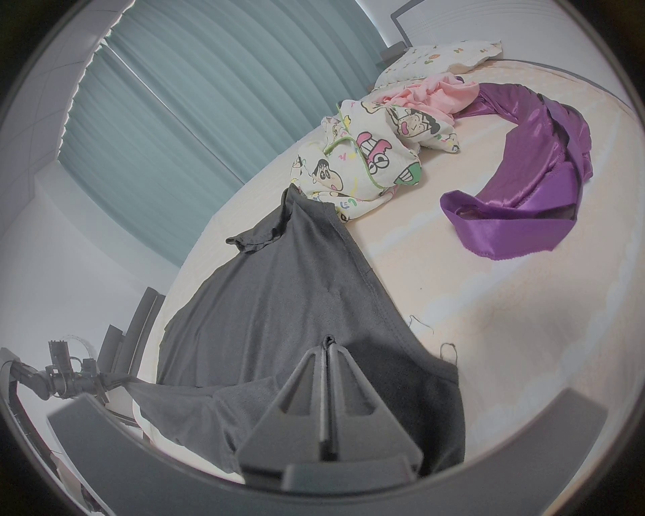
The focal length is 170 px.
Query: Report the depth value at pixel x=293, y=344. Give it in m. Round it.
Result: About 0.14m from the camera.
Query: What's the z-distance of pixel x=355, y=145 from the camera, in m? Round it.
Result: That's 0.16m.
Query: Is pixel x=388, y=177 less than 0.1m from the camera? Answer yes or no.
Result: No
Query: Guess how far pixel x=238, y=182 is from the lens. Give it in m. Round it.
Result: Pixel x=238, y=182 sits about 1.49m away.
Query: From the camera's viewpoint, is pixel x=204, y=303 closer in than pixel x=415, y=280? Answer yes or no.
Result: No
